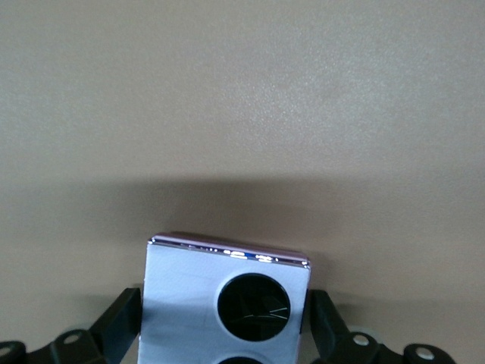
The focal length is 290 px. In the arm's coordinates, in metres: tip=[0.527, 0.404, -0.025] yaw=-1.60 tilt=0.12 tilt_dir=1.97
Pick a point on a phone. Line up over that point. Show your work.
Phone: at (224, 299)
Where the gripper would land: (226, 296)
Gap right in the image ~ 0.006 m
Gap up in the image ~ 0.019 m
Image right, in the arm's axes = (cos(yaw), sin(yaw)) = (cos(-1.60), sin(-1.60)) = (-0.029, -1.000)
Image up, in the arm's axes = (-sin(yaw), cos(yaw)) = (1.000, -0.029)
Move = gap right * image right + gap up * image up = 0.006 * (-0.029, -1.000) + 0.019 * (1.000, -0.029) = (0.019, -0.007) m
Target = tip + move = (0.527, 0.404) + (0.019, -0.007) = (0.546, 0.397) m
Distance to move = sqrt(0.019**2 + (-0.007)**2) = 0.02025 m
Already lined up (within 0.02 m)? 0.02025 >= 0.02, so no
